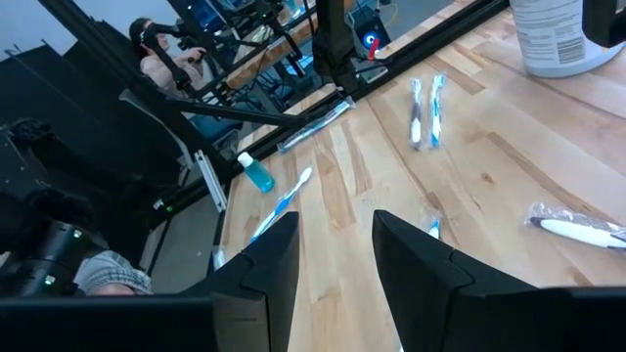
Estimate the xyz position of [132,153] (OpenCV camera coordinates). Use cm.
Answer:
(-171.4, -20.1, 304.2)

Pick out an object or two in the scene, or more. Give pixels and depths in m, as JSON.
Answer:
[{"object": "small blue bottle", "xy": [255, 173], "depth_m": 0.626}]

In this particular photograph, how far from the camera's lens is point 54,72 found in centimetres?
277.6

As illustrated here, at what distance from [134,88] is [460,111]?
60.5 cm

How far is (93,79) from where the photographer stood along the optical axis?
3.02m

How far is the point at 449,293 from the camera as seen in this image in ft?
0.21

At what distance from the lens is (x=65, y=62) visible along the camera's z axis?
287.2 cm

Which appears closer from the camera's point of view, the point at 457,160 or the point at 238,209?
the point at 457,160

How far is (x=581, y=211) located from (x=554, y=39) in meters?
0.23

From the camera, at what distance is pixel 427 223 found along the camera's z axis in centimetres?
38.4

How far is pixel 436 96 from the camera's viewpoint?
0.54 m

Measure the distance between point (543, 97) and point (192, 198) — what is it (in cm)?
75.9

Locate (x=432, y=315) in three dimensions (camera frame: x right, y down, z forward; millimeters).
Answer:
(27, 31, 70)

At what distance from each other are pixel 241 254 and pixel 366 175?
0.45 meters

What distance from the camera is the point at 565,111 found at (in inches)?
15.03

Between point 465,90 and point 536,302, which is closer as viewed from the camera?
point 536,302

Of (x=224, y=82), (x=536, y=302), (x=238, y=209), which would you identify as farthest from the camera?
(x=224, y=82)

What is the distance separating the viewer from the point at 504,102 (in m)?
0.45
